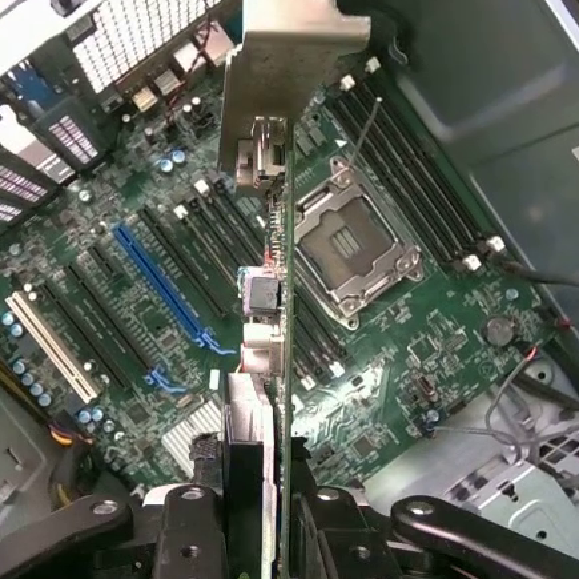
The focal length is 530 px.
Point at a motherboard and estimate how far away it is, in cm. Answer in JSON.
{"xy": [107, 301], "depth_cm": 35.1}
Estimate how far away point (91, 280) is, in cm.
35.0
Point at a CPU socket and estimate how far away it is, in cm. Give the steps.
Pixel: (352, 254)
Endpoints: (304, 200), (383, 291)
Apparent size = √((383 - 304)² + (291 - 200)²) = 121 px
Real size ≈ 8.2 cm
Depth = focal length × real size / apparent size = 530 × 8.2 / 121 = 35.9 cm
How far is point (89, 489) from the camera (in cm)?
30.1
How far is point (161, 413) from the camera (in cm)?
35.6
